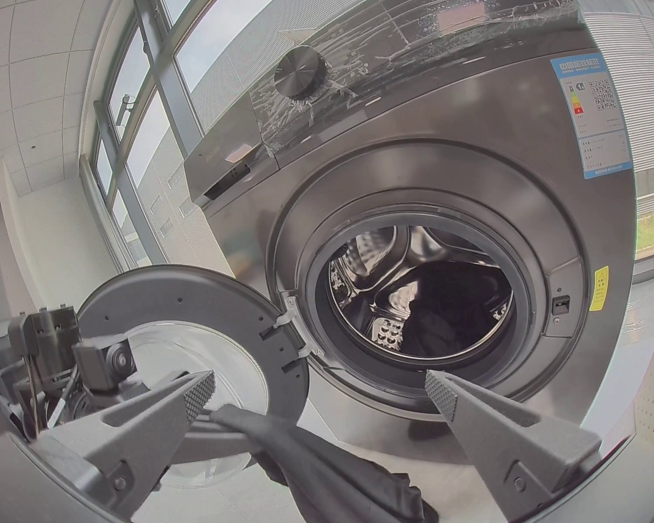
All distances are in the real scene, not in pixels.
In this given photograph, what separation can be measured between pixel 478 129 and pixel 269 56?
1101 millimetres

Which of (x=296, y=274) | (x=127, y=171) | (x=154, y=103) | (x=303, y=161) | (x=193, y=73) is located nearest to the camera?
(x=303, y=161)

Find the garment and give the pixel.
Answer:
[348,492]

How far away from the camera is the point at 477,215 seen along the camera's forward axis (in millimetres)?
199

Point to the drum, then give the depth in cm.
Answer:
(454,308), 51.3 cm

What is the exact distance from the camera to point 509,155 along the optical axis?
15.6 cm

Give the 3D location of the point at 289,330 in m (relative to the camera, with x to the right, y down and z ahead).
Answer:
(-0.063, 0.118, 0.373)

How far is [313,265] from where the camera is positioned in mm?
316

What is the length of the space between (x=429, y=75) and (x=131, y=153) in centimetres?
274.3

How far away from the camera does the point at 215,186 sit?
324mm

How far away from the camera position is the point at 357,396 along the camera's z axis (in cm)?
40.5

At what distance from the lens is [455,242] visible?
1.549 feet

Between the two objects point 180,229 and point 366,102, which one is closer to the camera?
point 366,102

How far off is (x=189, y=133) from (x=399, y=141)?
136.9cm

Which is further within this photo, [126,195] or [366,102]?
[126,195]

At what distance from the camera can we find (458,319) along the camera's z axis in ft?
1.580

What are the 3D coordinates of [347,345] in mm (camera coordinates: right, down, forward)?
(39, 152, 399)

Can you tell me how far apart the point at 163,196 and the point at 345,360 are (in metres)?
2.068

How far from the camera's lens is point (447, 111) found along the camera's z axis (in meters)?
0.163
